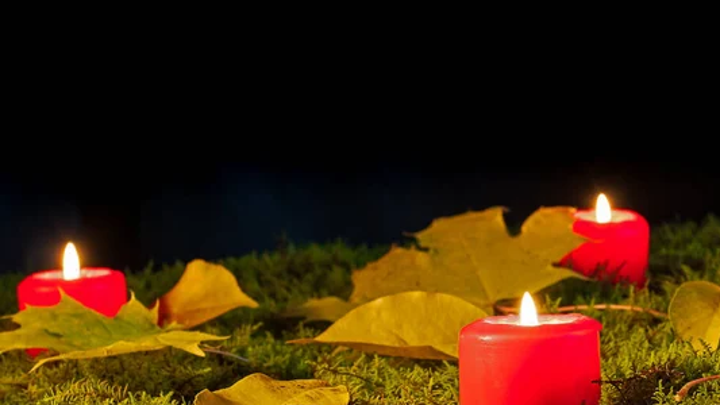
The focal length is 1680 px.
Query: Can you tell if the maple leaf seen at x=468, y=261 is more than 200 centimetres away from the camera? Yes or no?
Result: no
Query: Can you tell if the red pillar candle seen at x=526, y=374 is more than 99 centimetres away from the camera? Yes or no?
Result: no
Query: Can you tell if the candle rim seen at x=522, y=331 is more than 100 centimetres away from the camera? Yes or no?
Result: no
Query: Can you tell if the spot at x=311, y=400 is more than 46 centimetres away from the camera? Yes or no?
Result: yes
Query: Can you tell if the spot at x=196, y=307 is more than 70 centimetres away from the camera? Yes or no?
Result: yes
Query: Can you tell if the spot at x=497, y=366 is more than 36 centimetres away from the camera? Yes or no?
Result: yes
